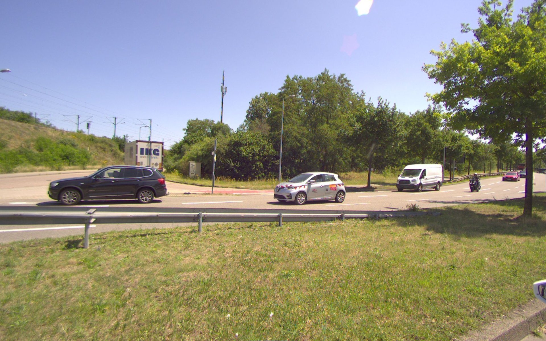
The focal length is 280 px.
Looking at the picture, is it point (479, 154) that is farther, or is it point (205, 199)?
point (479, 154)

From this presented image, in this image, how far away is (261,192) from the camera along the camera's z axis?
1889cm

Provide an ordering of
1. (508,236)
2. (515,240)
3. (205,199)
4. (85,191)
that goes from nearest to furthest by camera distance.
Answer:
1. (515,240)
2. (508,236)
3. (85,191)
4. (205,199)

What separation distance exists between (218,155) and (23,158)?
843 inches

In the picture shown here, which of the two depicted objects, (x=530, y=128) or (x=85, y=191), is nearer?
(x=530, y=128)

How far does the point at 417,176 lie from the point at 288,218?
2179 cm

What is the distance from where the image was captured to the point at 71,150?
39526 millimetres

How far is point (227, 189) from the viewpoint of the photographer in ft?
70.3

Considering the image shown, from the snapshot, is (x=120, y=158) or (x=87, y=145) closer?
(x=87, y=145)

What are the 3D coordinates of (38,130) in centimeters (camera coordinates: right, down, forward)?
(-3712, -636, 4396)

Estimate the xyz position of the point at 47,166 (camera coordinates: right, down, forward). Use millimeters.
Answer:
(-25878, -693, 31845)

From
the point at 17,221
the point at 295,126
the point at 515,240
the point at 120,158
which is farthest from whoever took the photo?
the point at 120,158

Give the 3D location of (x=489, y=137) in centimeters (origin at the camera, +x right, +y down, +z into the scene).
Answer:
(818, -130, 1067)

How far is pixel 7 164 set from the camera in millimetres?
25943

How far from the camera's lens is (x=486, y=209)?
10.8 m

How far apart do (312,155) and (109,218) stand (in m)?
32.8

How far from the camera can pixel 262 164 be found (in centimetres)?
3215

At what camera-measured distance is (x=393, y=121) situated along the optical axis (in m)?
25.9

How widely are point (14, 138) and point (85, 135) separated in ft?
60.4

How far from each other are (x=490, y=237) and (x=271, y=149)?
26.5 m

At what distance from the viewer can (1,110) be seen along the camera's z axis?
161ft

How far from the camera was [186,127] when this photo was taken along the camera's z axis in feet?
162

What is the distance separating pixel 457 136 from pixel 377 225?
40.5m
